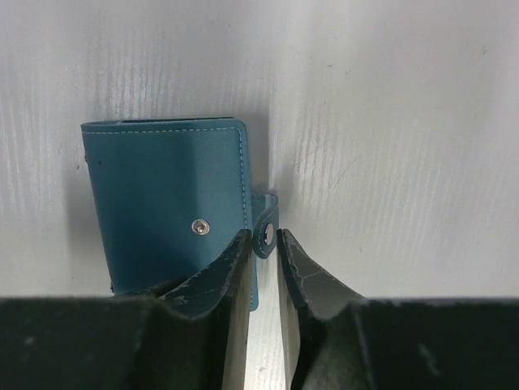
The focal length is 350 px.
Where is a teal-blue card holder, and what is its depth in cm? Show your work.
Location: (176, 202)
Endpoints: (97, 217), (277, 212)
Size in the image = sqrt((277 - 97)^2 + (217 - 212)^2) = 180 px
True size ≈ 9.0 cm
Depth = focal length * true size / size in the image = 350 * 9.0 / 180 = 17.5 cm
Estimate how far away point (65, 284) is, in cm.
19.9
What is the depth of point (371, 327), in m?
0.033
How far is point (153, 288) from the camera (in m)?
0.171
